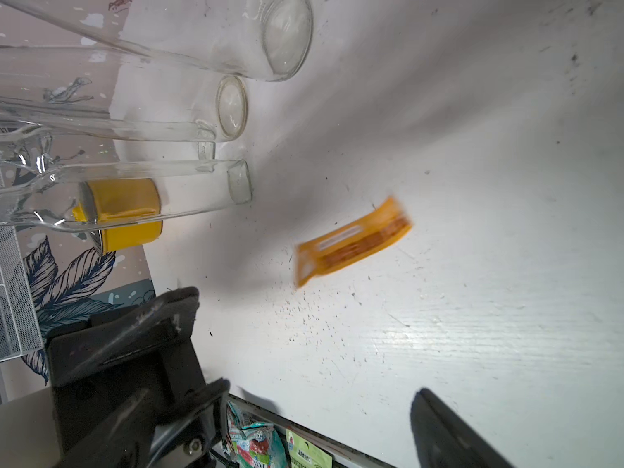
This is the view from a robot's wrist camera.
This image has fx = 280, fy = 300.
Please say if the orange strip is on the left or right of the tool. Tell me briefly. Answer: For the orange strip, it's right.
